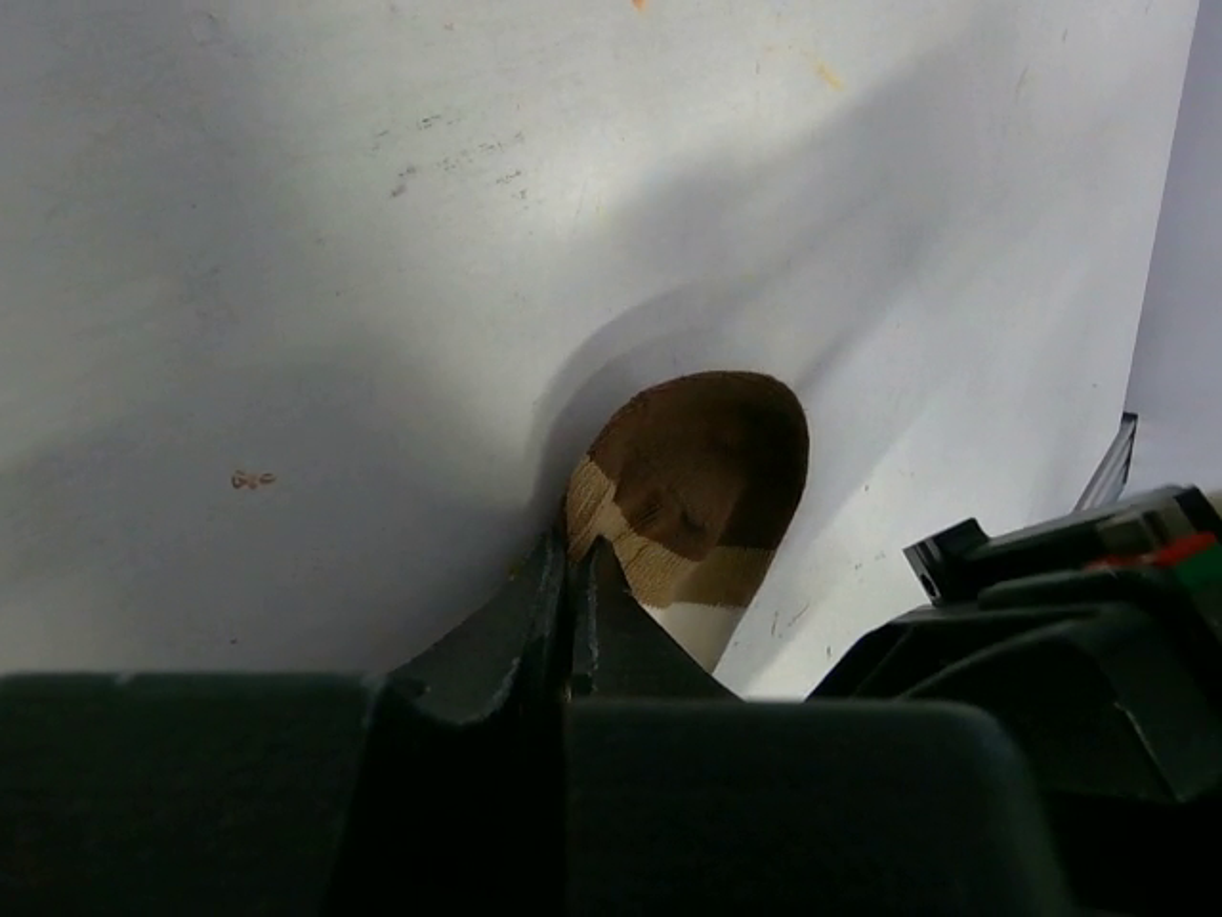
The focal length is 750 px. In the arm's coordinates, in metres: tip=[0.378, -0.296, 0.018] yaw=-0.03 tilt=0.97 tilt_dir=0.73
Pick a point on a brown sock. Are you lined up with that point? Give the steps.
Brown sock: pixel (690, 482)
Where the gripper would land, going straight down: (578, 552)
Gap right in the picture ~ 0.027 m
Gap up in the picture ~ 0.010 m
Picture right, in the arm's axes = (cos(yaw), sin(yaw)) = (cos(-0.03), sin(-0.03)) = (1.000, -0.030)
Picture up, in the arm's axes = (-sin(yaw), cos(yaw)) = (0.030, 1.000)
Move = gap right * picture right + gap up * picture up = 0.027 * (1.000, -0.030) + 0.010 * (0.030, 1.000) = (0.027, 0.009) m
New position = tip + move = (0.378, -0.296) + (0.027, 0.009) = (0.405, -0.287) m
Distance to move = sqrt(0.027**2 + 0.009**2) = 0.028 m
Lined up (within 0.02 m)? 0.028 >= 0.02, so no
